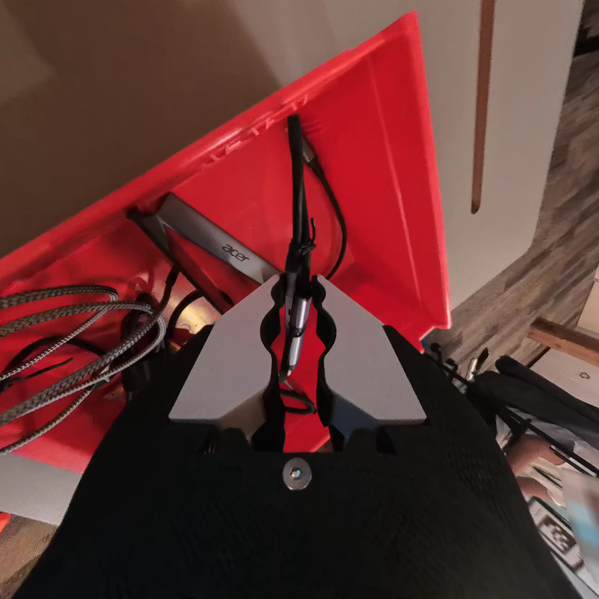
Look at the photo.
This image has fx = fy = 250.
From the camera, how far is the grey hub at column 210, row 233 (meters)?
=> 0.190 meters from the camera.
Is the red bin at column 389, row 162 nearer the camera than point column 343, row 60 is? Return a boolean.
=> False
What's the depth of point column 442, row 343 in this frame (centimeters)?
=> The camera is 198.7 centimeters from point column 442, row 343.
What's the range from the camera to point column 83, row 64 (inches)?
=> Its depth is about 5.3 inches.
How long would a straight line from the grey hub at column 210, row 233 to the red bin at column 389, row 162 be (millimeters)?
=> Close to 133 millimeters.
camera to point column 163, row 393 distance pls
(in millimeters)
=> Looks like 71 millimeters.
